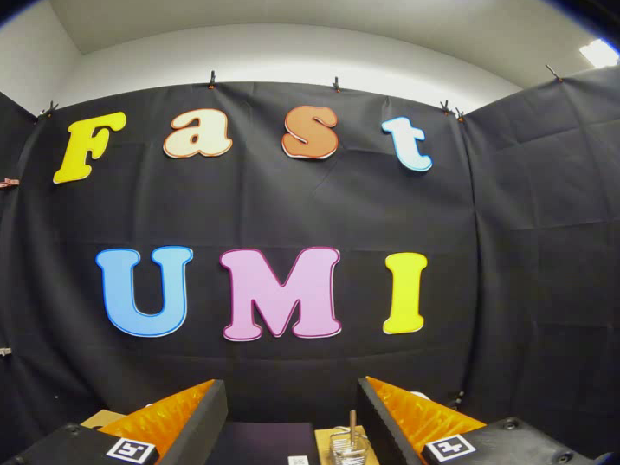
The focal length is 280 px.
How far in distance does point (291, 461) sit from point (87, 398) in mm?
873

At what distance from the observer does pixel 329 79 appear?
1.162m

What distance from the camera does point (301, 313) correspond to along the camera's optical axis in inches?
33.13

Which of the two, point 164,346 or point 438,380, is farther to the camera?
point 438,380

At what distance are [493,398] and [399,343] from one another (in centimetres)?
53.0

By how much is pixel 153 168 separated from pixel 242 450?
3.195 feet

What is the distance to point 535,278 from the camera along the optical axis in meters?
0.769

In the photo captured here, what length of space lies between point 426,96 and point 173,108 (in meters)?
1.205

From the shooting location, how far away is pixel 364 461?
42.6 centimetres

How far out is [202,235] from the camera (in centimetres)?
84.7

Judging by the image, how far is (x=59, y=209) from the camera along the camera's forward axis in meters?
0.759

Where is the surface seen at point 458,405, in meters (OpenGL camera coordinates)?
(0.668, -0.831, -0.883)

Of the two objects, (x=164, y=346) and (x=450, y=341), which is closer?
(x=164, y=346)

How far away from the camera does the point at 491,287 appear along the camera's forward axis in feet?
3.098

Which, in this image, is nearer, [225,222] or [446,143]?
[225,222]

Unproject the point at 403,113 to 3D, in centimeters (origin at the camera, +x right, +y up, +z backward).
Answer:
(41.8, 62.0, -111.7)

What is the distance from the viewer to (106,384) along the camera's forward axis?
65.2cm

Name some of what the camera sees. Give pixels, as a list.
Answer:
- small wire basket (349, 451)
